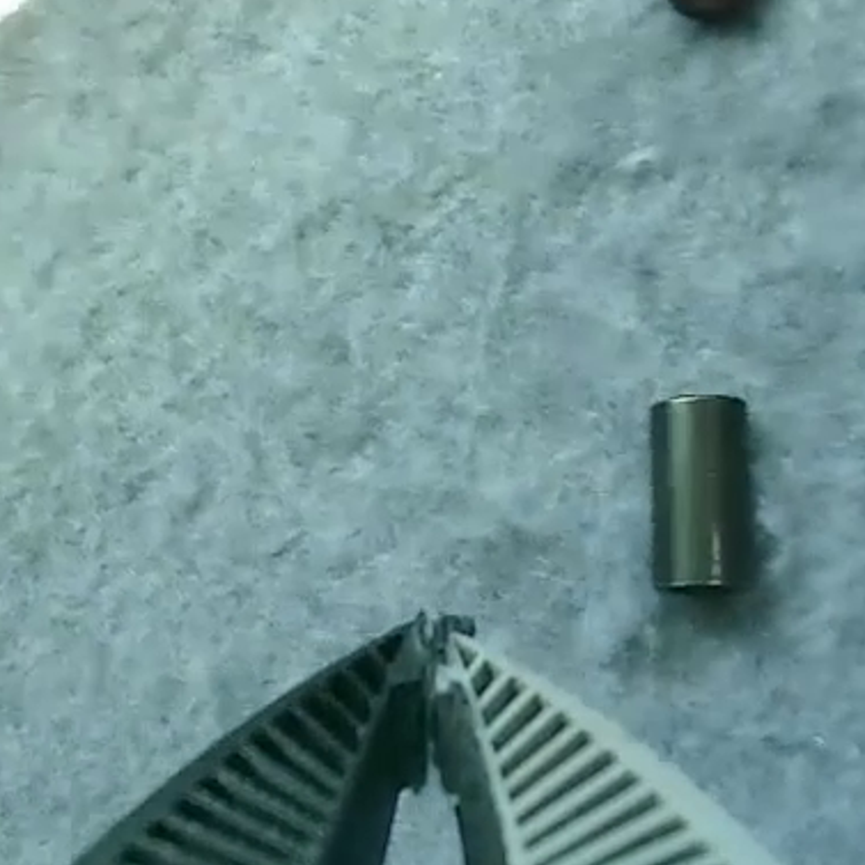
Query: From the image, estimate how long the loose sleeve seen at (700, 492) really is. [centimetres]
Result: 3.4
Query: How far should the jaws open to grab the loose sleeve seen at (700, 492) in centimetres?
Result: 1.8
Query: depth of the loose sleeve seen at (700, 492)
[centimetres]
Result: 18.4
